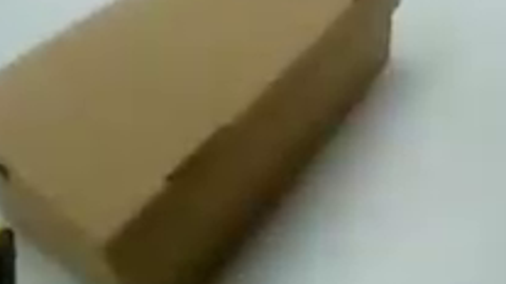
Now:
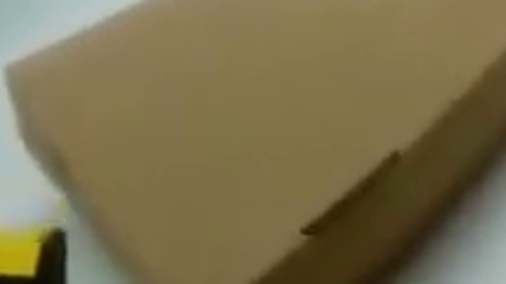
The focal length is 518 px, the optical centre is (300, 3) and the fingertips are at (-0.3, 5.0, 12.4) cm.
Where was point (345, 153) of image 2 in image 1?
[192, 127]
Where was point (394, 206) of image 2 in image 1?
[236, 165]
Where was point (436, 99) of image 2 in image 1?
[255, 87]
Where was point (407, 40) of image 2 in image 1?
[235, 51]
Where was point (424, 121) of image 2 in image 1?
[246, 102]
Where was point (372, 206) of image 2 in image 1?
[217, 163]
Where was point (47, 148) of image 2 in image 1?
out of view
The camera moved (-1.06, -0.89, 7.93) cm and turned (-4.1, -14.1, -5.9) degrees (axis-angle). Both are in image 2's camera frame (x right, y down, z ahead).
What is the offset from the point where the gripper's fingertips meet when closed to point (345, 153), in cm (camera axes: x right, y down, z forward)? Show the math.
Same point in image 1: (192, 127)
Lens distortion: small
Corrected for the turn = (192, 127) rotated by (4.1, 14.1, 5.9) degrees = (312, 81)
Disparity in y = 81 - 153 = -72 px
Pixels from centre = 81 - 3 = 78 px
Depth = (focal length * move down - pixels from centre * move ahead) / disparity = (518 * (-0.89) - 78 * 7.93) / (-72) = (-461.02 - 618.54) / (-72) = -1079.56 / (-72) = 15.0 cm
Right of the camera ~ 1.4 cm
Down from the camera ~ 4.5 cm
Offset = (right, down, depth) - fingertips = (1.4, 4.5, 15.0) - (-0.3, 5.0, 12.4) = (1.7, -0.5, 2.6) cm
Would closing now pinch that exact spot? no
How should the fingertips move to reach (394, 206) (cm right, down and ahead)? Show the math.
Same point in image 1: (236, 165)
Lens distortion: large, but it mostly cancels out here
Corrected for the turn = (236, 165) rotated by (4.1, 14.1, 5.9) degrees = (350, 124)
Disparity in y = 124 - 206 = -82 px
Pixels from centre = 124 - 3 = 121 px
Depth = (focal length * move down - pixels from centre * move ahead) / disparity = (518 * (-0.89) - 121 * 7.93) / (-82) = (-461.02 - 959.53) / (-82) = -1420.55 / (-82) = 17.3 cm
Right of the camera ~ 3.4 cm
Down from the camera ~ 7.3 cm
Offset = (right, down, depth) - fingertips = (3.4, 7.3, 17.3) - (-0.3, 5.0, 12.4) = (3.7, 2.3, 4.9) cm
Would closing now pinch that exact spot? no
